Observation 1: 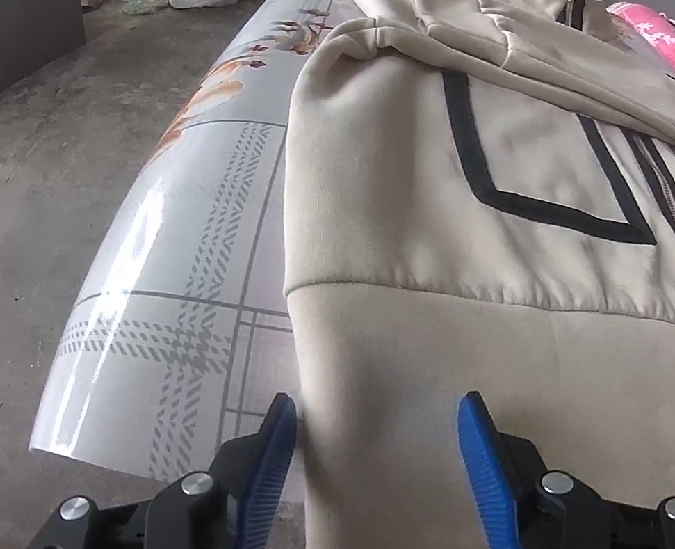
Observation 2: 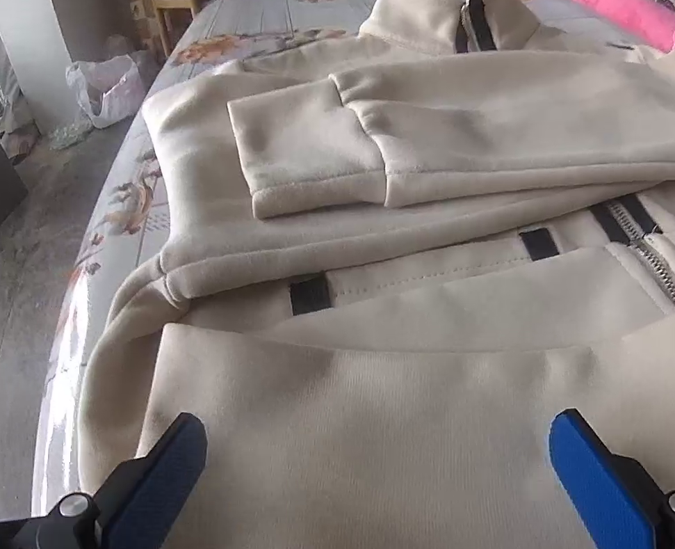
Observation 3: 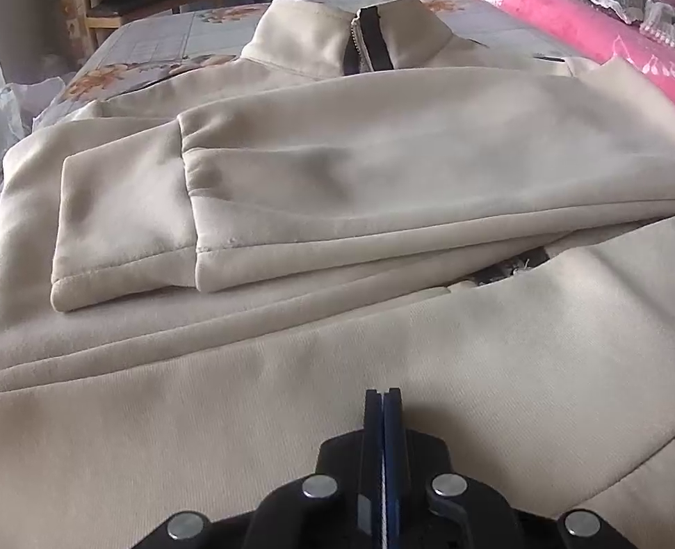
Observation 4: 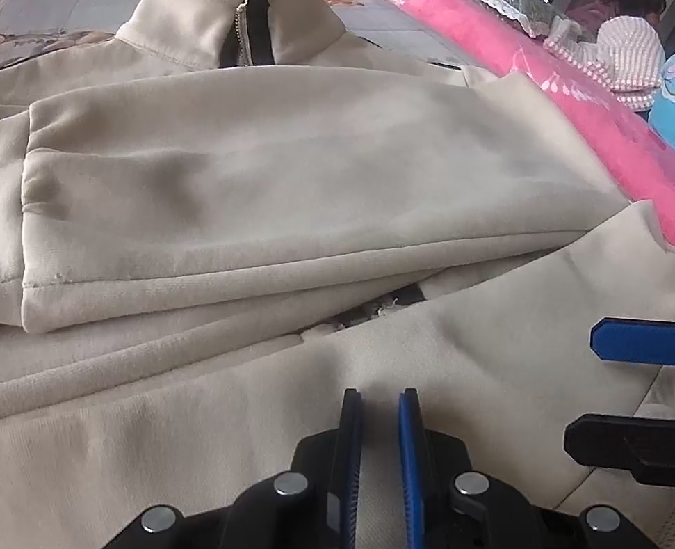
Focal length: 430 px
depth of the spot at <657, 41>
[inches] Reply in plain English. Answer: Approximately 23.8 inches.
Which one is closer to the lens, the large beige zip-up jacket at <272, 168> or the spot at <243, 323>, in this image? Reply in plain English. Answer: The spot at <243, 323>, I think.
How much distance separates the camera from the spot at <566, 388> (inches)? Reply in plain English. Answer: Roughly 5.7 inches.
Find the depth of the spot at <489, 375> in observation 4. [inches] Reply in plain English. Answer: 5.5 inches or so.
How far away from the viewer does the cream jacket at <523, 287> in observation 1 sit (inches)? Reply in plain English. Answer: Close to 6.1 inches.
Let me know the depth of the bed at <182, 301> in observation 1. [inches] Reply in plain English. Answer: About 5.5 inches.
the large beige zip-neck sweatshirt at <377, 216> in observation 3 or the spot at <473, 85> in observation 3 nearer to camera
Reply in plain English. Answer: The closer one is the large beige zip-neck sweatshirt at <377, 216> in observation 3.
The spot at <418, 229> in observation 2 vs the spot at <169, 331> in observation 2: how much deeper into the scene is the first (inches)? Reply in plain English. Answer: About 1.3 inches.
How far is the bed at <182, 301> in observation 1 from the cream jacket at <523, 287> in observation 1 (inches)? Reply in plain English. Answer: Close to 5.0 inches.
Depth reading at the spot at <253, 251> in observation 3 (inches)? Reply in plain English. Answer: Looks like 6.1 inches.
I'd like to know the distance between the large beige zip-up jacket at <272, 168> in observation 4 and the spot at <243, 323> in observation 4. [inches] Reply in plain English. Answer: About 3.3 inches, straight-line.
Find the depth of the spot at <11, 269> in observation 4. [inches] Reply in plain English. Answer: About 4.3 inches.
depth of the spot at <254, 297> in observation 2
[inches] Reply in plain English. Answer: It's 6.9 inches away.
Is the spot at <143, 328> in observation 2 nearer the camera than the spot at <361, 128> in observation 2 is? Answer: yes
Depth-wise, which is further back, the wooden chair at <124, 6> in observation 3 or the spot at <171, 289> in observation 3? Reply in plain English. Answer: Farther: the wooden chair at <124, 6> in observation 3
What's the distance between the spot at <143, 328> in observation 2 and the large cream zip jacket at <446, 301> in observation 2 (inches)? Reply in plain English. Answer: Around 4.8 inches.
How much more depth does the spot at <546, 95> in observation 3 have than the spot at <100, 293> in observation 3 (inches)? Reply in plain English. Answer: That's about 4.3 inches.
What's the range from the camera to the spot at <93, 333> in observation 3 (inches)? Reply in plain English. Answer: Roughly 5.4 inches.
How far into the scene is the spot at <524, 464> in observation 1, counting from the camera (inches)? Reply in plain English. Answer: Around 3.1 inches.
